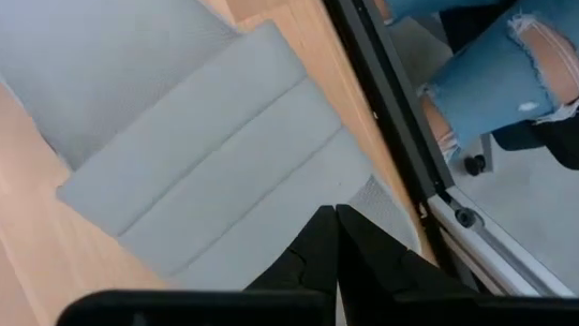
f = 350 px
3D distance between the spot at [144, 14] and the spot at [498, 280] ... 0.20 metres
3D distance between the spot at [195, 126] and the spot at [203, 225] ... 0.03 metres
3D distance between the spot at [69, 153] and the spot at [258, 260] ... 0.10 metres
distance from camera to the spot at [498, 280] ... 0.15 metres
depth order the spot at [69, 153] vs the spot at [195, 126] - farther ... the spot at [69, 153]
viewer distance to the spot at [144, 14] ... 0.16 metres
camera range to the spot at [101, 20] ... 0.15 metres
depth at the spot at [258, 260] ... 0.12 metres
